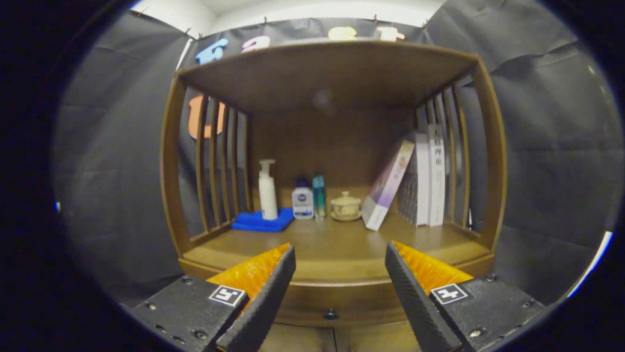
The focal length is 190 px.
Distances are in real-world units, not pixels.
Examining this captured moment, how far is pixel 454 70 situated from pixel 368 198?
0.439 m

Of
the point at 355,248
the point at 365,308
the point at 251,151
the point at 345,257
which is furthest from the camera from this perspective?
the point at 251,151

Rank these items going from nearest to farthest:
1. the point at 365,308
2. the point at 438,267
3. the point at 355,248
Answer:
the point at 438,267, the point at 365,308, the point at 355,248

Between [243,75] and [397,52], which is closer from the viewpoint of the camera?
[397,52]

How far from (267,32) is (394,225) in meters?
1.449

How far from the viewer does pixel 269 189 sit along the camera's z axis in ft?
1.737

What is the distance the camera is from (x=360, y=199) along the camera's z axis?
1.864 ft

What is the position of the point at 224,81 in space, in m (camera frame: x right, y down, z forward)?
(-0.193, -0.219, 0.329)

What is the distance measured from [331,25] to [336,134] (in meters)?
1.080

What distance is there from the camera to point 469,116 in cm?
68.7

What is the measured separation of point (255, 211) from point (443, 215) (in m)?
0.521

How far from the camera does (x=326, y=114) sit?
0.569 metres

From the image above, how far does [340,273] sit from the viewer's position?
251mm

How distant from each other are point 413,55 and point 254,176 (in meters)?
0.570

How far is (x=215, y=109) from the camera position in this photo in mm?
409

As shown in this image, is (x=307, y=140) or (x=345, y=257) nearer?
(x=345, y=257)

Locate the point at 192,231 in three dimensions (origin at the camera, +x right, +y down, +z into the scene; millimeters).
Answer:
(-771, 398, 994)

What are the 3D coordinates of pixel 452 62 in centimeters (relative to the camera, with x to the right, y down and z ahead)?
(24.2, -23.3, 21.7)

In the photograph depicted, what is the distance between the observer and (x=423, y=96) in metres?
0.407

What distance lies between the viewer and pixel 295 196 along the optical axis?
1.825 ft

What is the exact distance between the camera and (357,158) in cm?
56.6

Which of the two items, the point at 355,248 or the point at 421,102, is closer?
the point at 355,248

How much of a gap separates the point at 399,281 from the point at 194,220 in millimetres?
1250
